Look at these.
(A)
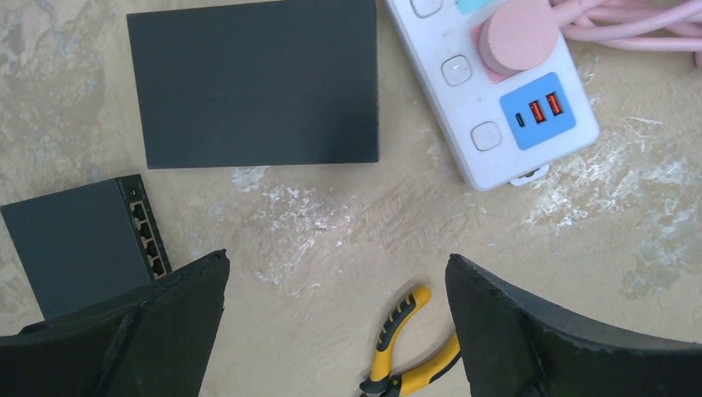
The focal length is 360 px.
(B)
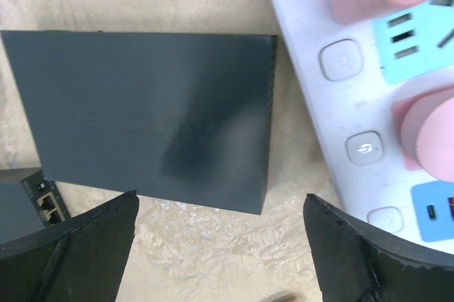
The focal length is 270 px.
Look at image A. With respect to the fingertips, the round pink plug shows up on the right side of the frame.
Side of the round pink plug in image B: right.
